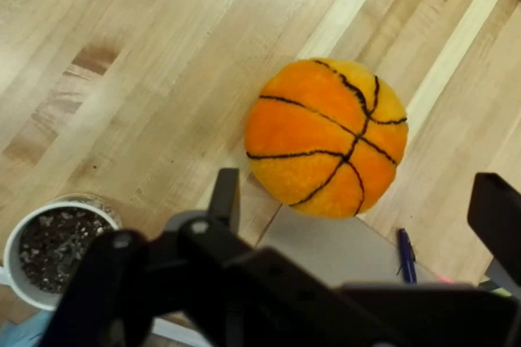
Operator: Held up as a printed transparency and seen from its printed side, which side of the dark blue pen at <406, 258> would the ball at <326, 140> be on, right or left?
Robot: left
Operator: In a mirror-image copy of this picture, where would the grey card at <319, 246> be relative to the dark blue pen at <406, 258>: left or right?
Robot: right
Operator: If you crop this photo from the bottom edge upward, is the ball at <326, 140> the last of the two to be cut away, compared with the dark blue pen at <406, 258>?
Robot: yes
